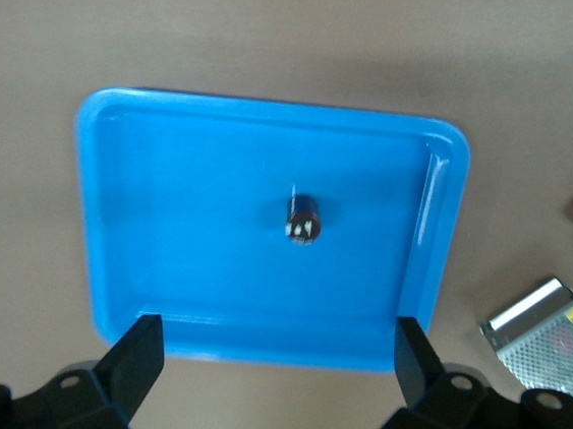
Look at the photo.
the blue tray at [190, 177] left-right relation to gripper: left
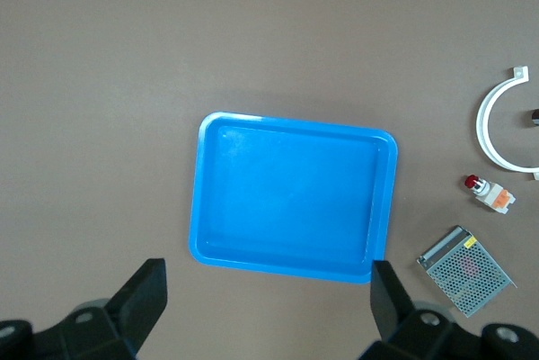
the blue tray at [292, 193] left-right relation to gripper: right
